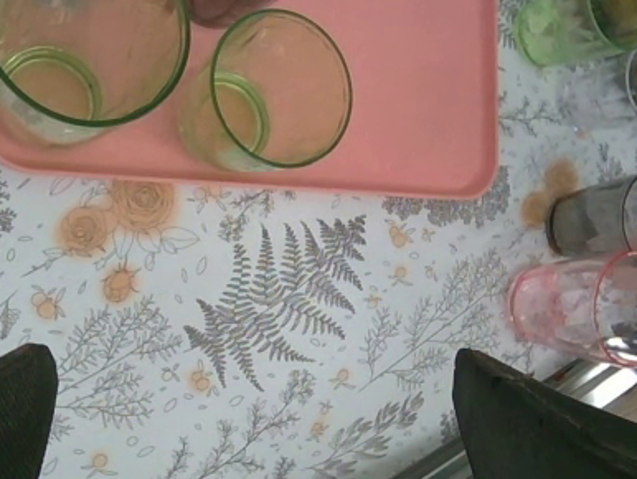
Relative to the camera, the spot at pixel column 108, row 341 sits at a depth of 38.1 cm.
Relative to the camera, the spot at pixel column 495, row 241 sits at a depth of 54.1 cm.
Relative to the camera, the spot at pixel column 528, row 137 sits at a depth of 56.5 cm.
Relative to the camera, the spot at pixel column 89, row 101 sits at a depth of 37.7 cm.
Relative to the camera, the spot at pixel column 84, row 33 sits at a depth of 34.5 cm.
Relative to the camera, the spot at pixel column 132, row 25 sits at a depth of 30.4 cm.
